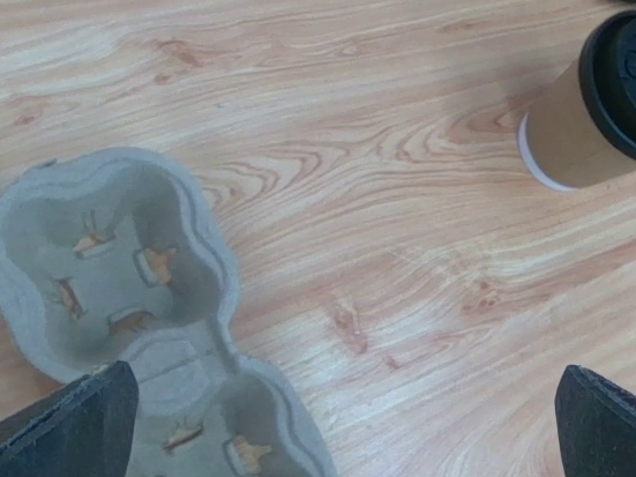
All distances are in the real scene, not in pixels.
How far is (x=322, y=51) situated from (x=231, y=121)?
7.6 centimetres

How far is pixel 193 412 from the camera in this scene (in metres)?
0.359

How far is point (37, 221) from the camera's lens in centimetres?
35.9

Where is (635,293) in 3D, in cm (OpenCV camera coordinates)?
(21.0, 3.7, 48.4)

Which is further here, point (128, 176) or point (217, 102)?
point (217, 102)

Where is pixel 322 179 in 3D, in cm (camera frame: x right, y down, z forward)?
(0.3, -3.3, 43.9)

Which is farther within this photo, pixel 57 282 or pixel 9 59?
pixel 9 59

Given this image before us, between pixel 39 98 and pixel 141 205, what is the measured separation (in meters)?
0.080

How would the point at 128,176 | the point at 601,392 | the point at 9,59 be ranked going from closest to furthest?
the point at 601,392 → the point at 128,176 → the point at 9,59

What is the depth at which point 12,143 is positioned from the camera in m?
0.393

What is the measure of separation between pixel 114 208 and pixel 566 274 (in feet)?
0.910

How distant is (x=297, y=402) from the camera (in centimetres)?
35.4

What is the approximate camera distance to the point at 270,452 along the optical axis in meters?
0.361

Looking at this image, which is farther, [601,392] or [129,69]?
[129,69]

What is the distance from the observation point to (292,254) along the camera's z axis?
0.421m

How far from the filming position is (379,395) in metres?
0.413

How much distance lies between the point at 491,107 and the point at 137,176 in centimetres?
23.7

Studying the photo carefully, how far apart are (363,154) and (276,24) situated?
0.304 ft

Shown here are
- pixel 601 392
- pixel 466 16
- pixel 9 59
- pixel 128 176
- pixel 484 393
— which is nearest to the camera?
pixel 601 392

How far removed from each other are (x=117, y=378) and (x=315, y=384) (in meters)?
0.272

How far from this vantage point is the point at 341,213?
1.433 ft

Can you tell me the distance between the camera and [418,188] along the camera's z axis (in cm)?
45.6

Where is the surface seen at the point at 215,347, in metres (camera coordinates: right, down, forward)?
(-0.049, 0.052, 0.359)
